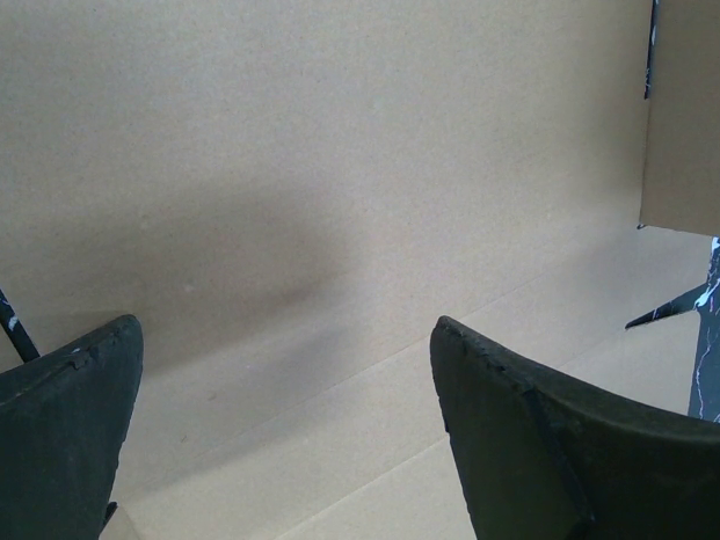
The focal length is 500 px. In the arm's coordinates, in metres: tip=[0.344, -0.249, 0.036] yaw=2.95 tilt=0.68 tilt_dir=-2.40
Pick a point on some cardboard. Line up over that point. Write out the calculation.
Cardboard: at (719, 133)
Going straight down, the gripper lands at: (262, 304)
Gap right in the image: about 0.182 m
Gap up in the image: about 0.051 m
Image right, in the arm's axes = (cos(yaw), sin(yaw)) = (cos(2.95), sin(2.95)) = (-0.982, 0.190)
Image up, in the arm's axes = (-sin(yaw), cos(yaw)) = (-0.190, -0.982)
Move = gap right * image right + gap up * image up = 0.182 * (-0.982, 0.190) + 0.051 * (-0.190, -0.982) = (-0.188, -0.016) m
Goal = tip + move = (0.344, -0.249) + (-0.188, -0.016) = (0.156, -0.265) m
Distance to move = sqrt((-0.188)^2 + (-0.016)^2) = 0.189 m
Lined up already (within 0.02 m)? 0.189 >= 0.02, so no
